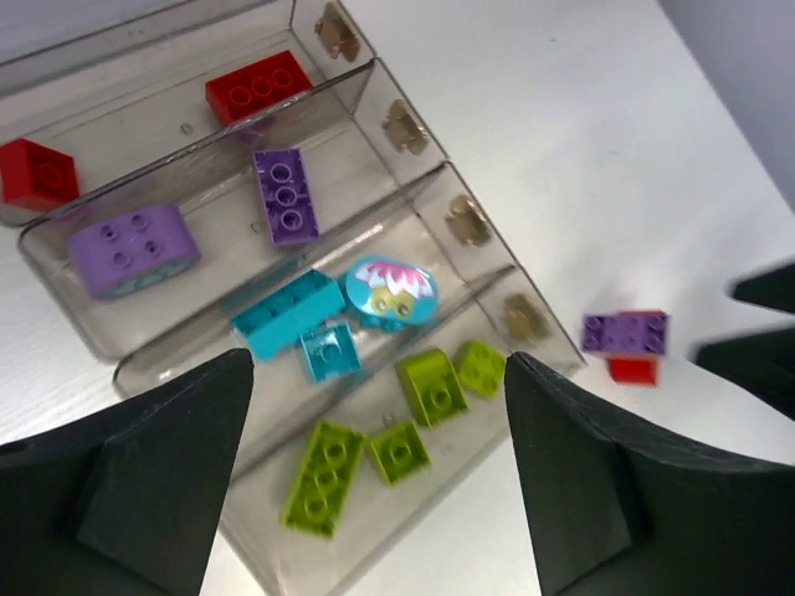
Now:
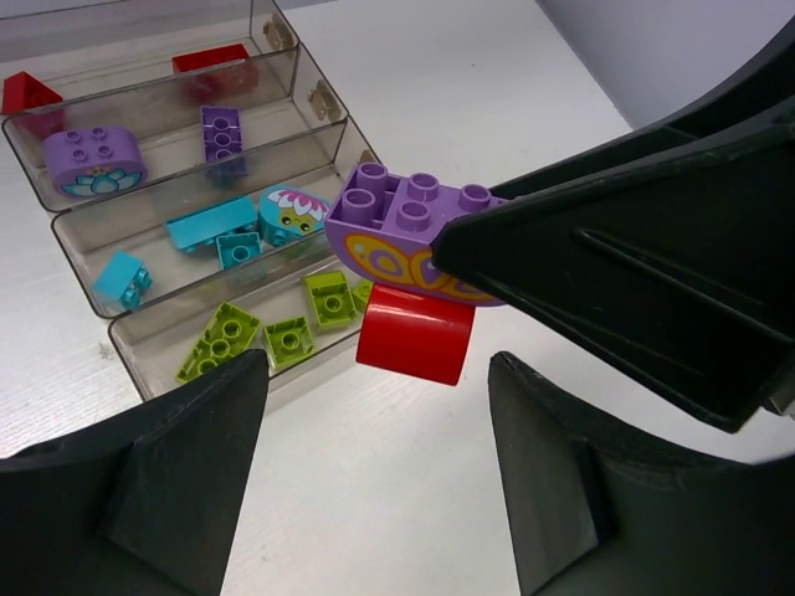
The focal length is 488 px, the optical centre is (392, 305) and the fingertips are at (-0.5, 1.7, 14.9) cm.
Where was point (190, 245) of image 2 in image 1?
[272, 352]
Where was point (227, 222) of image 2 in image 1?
[312, 317]
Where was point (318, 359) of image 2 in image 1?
[433, 469]
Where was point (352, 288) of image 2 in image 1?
[458, 373]
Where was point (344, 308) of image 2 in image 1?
[453, 401]
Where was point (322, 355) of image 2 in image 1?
[438, 466]
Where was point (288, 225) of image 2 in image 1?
[384, 310]
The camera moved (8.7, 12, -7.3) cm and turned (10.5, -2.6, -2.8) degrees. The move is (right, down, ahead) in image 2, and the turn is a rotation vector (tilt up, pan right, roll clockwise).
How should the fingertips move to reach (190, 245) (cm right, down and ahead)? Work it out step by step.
Same point in image 1: (272, 352)
Lens distortion: small
With the camera's turn undone = (272, 352) rotated by (-10.5, 2.6, 2.8) degrees = (287, 438)
Shift in y = 438 − 245 = 193 px
Pixels from centre = 438 − 305 = 133 px
Depth = (focal length × move down − pixels from centre × move ahead) ÷ shift = (488 × 12 − 133 × (-7.3)) ÷ 193 = (5856 − (-970.9)) ÷ 193 = 6826.9 ÷ 193 = 35.4 cm
Right of the camera ≈ -14.8 cm
Down from the camera ≈ -4.4 cm
Offset = (right, down, depth) − fingertips = (-14.8, -4.4, 35.4) − (-0.5, 1.7, 14.9) = (-14.3, -6.1, 20.5) cm
Is that point where the fingertips would close? no
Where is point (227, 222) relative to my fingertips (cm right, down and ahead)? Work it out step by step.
Same point in image 1: (312, 317)
Lens distortion: small
With the camera's turn undone = (312, 317) rotated by (-10.5, 2.6, 2.8) degrees = (331, 404)
Shift in y = 404 − 222 = 182 px
Pixels from centre = 404 − 305 = 99 px
Depth = (focal length × move down − pixels from centre × move ahead) ÷ shift = (488 × 12 − 99 × (-7.3)) ÷ 182 = (5856 − (-722.7)) ÷ 182 = 6578.7 ÷ 182 = 36.1 cm
Right of the camera = (x − centre x) × depth ÷ focal length = (227 − 392) × 36.1 ÷ 488 = -12.2 cm
Down from the camera = (y − centre y) × depth ÷ focal length = (222 − 305) × 36.1 ÷ 488 = -6.1 cm
Offset = (right, down, depth) − fingertips = (-12.2, -6.1, 36.1) − (-0.5, 1.7, 14.9) = (-11.7, -7.8, 21.2) cm
Is that point where the fingertips would close? no
